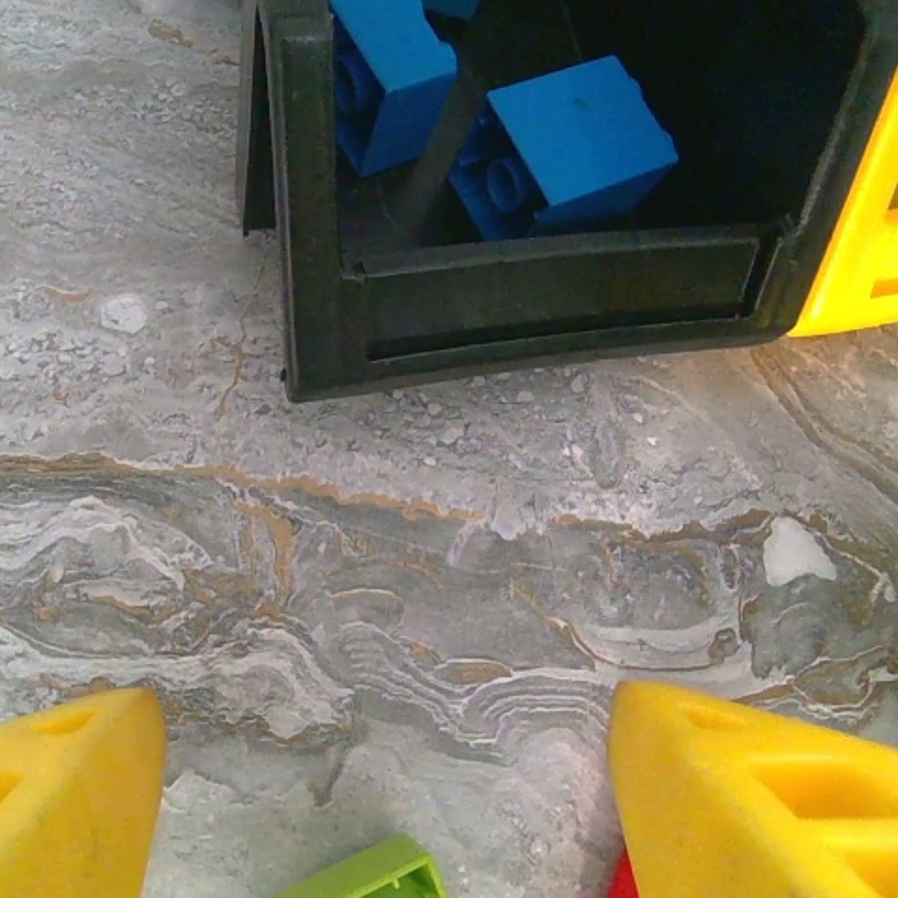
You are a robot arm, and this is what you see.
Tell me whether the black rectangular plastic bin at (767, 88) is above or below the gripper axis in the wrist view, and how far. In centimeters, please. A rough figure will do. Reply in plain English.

7 cm up relative to the gripper axis.

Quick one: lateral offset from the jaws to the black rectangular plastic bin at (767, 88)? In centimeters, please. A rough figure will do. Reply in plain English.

8 cm right to line up with the black rectangular plastic bin at (767, 88).

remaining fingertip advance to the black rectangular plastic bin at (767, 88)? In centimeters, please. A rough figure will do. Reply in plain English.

11 cm forward.

